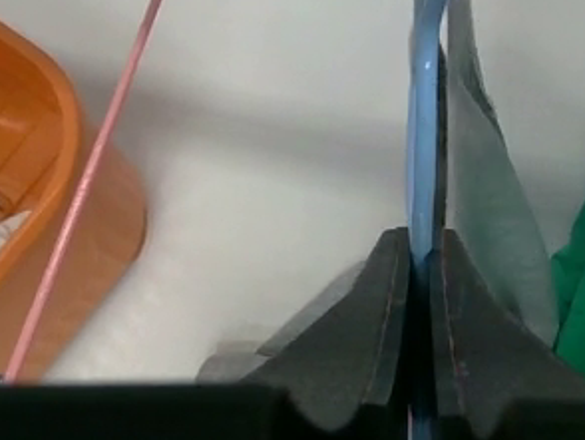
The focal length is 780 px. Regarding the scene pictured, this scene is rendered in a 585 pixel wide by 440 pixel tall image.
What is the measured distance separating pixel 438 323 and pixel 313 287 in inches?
18.78

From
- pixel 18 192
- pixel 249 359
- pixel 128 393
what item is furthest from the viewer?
pixel 18 192

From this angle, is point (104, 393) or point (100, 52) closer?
point (104, 393)

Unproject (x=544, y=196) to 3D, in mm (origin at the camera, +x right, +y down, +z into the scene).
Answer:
(186, -17, 555)

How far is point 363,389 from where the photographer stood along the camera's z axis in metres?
0.078

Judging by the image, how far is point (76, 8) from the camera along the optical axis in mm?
689

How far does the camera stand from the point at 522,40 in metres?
0.596

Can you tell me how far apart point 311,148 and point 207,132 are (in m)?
0.085

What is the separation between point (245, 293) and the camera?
1.909 feet

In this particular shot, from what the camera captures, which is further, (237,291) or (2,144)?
(2,144)

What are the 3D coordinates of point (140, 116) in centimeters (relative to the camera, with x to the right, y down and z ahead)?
(-11.9, -8.4, 64.5)

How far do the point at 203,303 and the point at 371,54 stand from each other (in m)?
0.232

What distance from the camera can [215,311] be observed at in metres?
0.582

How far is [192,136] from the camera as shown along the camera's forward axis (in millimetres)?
630

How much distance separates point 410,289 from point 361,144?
48.4 centimetres

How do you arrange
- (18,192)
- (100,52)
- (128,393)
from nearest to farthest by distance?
(128,393) → (18,192) → (100,52)

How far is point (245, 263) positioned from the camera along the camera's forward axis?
589 mm

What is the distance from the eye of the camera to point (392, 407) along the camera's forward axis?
0.256ft

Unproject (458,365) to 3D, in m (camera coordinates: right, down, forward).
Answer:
(0.018, 0.016, 0.083)

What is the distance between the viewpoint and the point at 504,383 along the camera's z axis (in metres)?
0.077

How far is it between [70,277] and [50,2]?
29.5 cm

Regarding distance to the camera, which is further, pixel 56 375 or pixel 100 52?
pixel 100 52

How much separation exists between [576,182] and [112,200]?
32.5 centimetres
